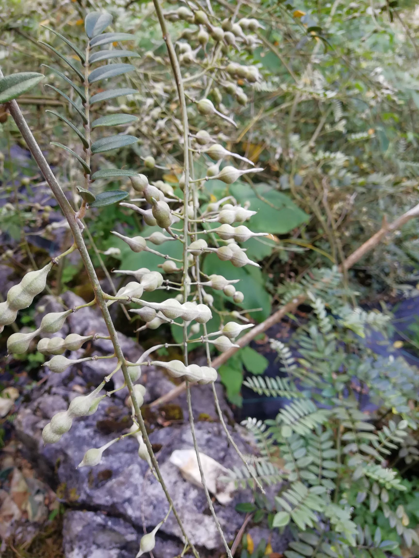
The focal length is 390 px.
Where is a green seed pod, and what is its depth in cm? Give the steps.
Pixel: (133, 242)
Endpoints: (111, 231), (146, 248)
Span in the image = sqrt((146 - 111)^2 + (248 - 231)^2) = 39 px
Actual span: about 2.1 cm
Distance = focal length * actual span / span in the image = 390 * 2.1 / 39 = 21.0 cm
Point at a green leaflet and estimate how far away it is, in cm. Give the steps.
Pixel: (111, 55)
Endpoints: (89, 57), (137, 53)
Span in the image = sqrt((137 - 89)^2 + (57 - 53)^2) = 48 px
Actual span: about 2.5 cm
Distance = focal length * actual span / span in the image = 390 * 2.5 / 48 = 20.3 cm
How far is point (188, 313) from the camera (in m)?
0.173
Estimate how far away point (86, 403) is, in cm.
17.3
